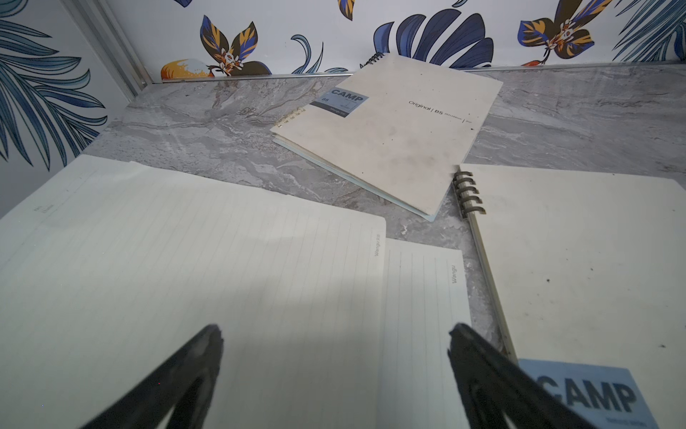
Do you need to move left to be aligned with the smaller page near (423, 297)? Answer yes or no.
no

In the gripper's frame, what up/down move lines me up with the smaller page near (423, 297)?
3.4 centimeters down

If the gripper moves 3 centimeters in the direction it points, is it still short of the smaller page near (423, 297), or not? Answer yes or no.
yes

